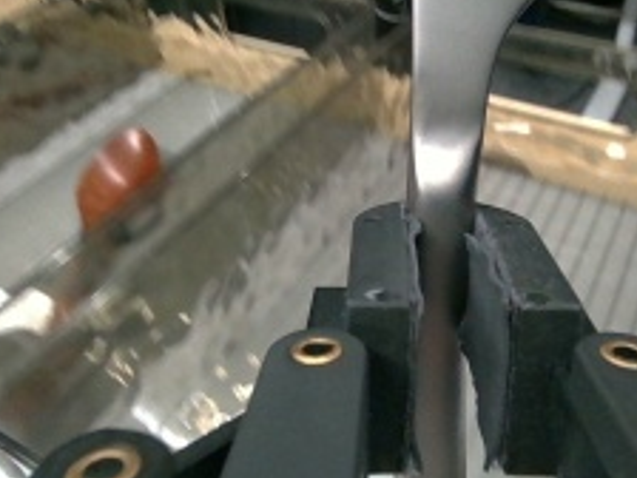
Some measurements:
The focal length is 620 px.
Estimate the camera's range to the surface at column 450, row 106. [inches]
3.6 inches.
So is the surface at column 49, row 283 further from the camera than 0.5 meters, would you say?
Nope.
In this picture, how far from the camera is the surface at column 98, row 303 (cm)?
18.7 centimeters.
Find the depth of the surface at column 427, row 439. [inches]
3.9 inches.
